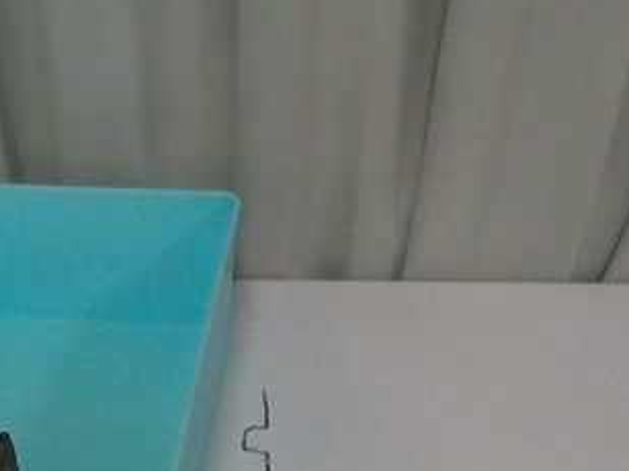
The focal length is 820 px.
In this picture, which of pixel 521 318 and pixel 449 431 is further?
pixel 521 318

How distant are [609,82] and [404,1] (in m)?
0.14

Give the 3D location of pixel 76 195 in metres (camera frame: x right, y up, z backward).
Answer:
(-0.149, 0.025, -0.506)

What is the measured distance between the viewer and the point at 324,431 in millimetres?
476

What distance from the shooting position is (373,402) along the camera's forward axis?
1.642 ft

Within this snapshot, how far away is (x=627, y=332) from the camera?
0.58 meters

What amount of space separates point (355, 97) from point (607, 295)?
0.25 meters

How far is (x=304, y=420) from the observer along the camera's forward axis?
482mm

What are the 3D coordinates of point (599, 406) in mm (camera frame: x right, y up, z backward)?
(174, -106, -510)

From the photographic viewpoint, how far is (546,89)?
1.736ft

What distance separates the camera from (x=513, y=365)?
53.9 cm

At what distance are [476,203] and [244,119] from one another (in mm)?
171

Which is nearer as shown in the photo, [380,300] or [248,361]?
[248,361]

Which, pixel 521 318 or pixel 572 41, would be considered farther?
pixel 521 318

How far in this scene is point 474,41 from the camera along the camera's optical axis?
0.51 metres

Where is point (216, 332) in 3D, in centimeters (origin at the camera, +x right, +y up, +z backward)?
(-5.3, -5.2, -43.1)

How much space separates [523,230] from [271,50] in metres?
0.22

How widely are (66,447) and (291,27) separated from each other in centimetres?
28.3

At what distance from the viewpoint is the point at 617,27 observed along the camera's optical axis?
20.09 inches

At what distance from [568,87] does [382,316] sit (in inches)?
7.66

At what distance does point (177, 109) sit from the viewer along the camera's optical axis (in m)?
0.54
